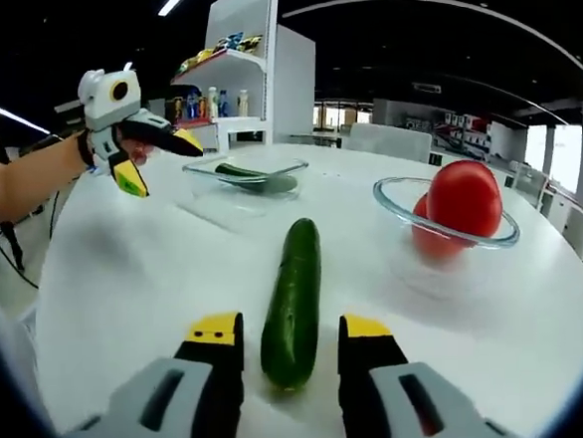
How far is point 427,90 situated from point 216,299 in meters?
6.510

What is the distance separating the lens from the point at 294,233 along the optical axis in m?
0.185

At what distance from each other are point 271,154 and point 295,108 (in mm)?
2530

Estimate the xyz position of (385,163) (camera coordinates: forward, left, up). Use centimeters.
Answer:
(69.9, -34.5, 20.2)

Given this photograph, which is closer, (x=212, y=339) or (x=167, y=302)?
(x=212, y=339)

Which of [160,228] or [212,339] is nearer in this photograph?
[212,339]

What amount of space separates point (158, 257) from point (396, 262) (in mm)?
245

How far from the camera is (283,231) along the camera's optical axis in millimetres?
246

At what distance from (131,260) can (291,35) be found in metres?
3.543

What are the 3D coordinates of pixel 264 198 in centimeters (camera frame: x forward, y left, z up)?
(34.3, 4.5, 3.4)

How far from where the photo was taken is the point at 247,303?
146 millimetres

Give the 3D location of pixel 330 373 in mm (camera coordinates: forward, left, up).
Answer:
(94, -22, -88)

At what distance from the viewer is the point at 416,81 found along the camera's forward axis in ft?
12.479

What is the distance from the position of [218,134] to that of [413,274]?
0.973m

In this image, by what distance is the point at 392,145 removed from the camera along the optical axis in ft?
3.074

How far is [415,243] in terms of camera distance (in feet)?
0.708

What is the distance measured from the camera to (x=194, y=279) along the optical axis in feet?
0.542

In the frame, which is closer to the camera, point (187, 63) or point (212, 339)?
point (212, 339)

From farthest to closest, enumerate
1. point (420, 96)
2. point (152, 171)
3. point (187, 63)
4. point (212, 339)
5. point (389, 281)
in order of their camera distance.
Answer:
point (420, 96) → point (187, 63) → point (152, 171) → point (389, 281) → point (212, 339)

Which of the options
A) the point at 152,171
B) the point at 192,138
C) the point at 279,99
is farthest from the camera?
the point at 279,99

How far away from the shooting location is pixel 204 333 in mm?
77

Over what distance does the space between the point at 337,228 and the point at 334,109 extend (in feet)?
19.429

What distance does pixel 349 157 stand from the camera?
2.553ft
